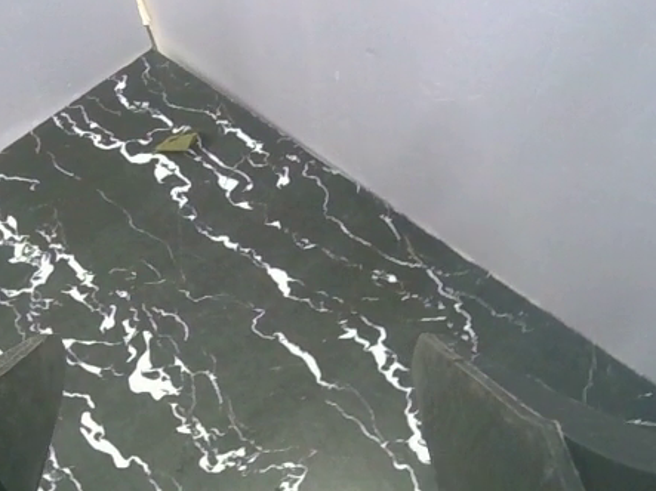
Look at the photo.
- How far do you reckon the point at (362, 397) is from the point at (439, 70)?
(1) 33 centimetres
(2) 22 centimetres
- (2)
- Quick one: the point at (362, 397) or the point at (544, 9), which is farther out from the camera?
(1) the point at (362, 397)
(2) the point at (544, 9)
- (1)
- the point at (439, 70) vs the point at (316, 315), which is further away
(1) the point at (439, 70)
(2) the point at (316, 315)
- (2)
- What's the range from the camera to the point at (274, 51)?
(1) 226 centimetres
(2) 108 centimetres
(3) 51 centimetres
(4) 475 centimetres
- (3)
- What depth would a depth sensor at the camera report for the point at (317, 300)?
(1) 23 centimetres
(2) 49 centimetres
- (2)
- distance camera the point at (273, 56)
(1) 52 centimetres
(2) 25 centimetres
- (1)
